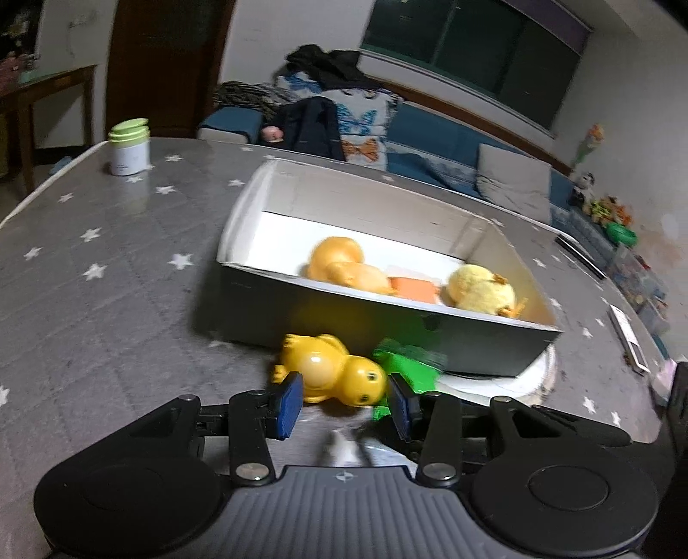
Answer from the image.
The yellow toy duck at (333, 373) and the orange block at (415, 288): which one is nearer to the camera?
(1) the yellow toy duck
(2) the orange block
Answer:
1
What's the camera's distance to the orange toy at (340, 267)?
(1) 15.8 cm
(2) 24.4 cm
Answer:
2
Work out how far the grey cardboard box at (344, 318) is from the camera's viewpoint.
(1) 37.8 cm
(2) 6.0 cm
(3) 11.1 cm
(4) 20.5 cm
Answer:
4
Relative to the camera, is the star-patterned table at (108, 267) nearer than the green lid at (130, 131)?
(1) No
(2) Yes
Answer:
2
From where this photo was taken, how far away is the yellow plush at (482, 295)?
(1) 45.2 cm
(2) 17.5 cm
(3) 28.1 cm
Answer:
3
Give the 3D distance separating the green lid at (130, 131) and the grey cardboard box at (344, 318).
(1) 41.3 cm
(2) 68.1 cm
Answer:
1
